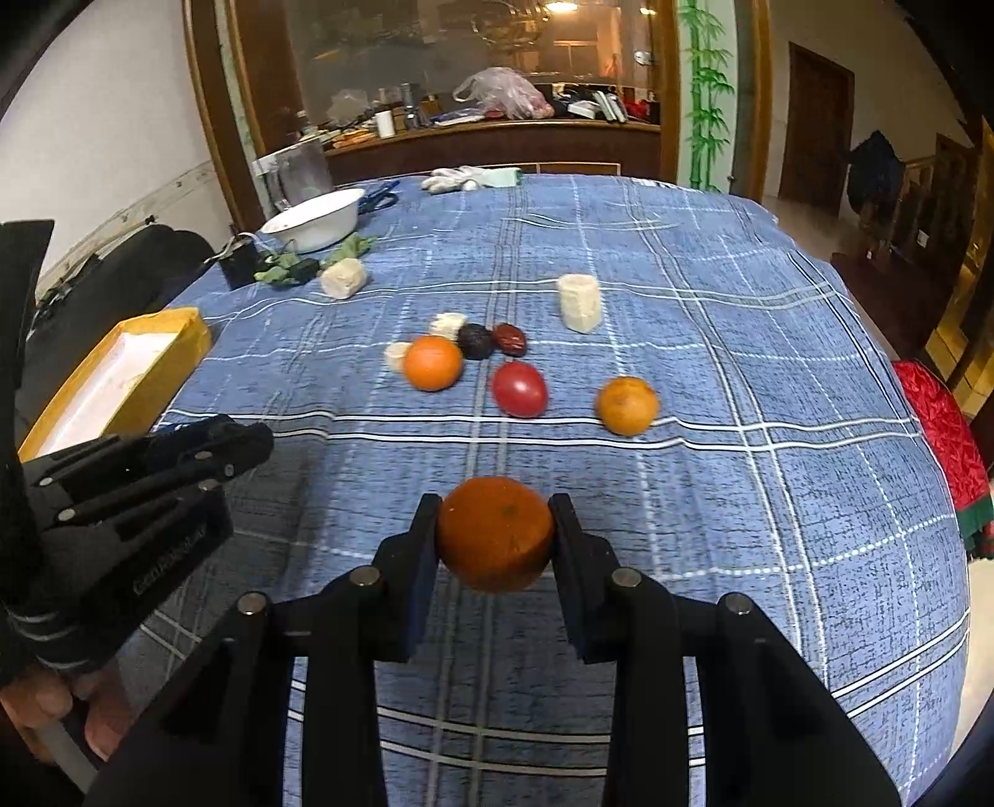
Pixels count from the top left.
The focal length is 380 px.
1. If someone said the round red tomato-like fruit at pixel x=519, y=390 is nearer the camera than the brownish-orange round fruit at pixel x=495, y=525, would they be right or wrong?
Wrong
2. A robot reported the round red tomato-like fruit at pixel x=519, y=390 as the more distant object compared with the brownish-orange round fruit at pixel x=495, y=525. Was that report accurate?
Yes
